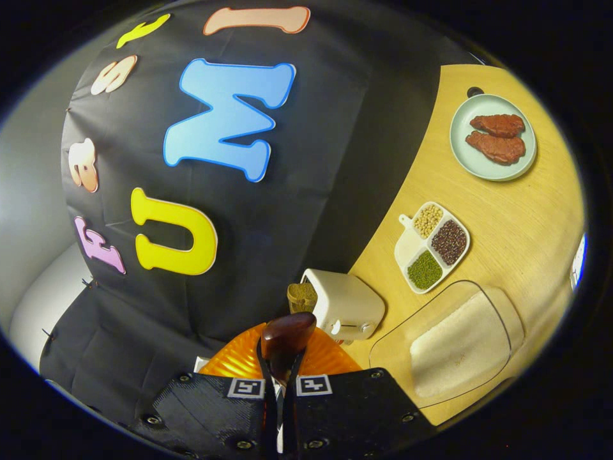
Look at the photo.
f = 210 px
* **front-most of the spot at pixel (391, 185), the spot at pixel (355, 331):** the spot at pixel (355, 331)
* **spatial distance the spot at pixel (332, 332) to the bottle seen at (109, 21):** not in frame
* **the spot at pixel (222, 244) distance from lens:** 0.559 m
